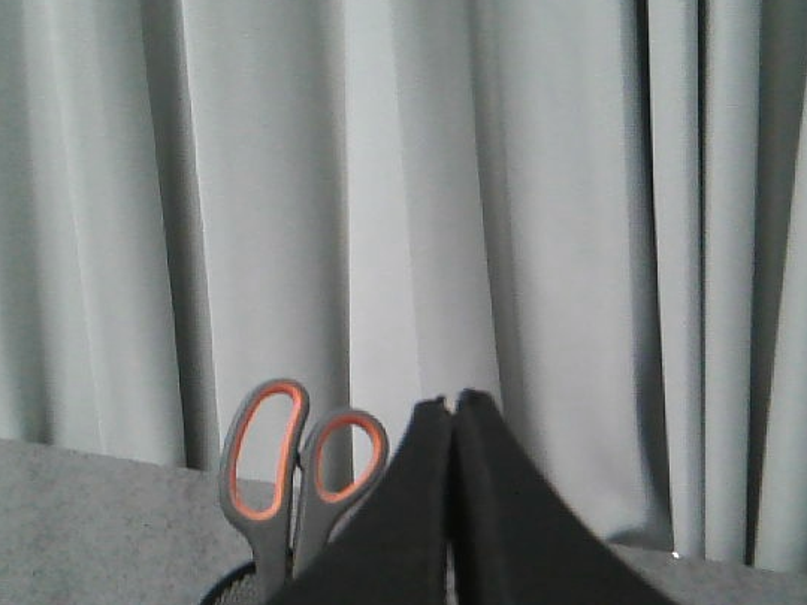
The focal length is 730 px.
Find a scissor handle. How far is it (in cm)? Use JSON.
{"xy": [263, 528], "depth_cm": 33.1}
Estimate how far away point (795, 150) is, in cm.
48.4
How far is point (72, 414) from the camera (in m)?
0.68
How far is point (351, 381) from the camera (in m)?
0.57
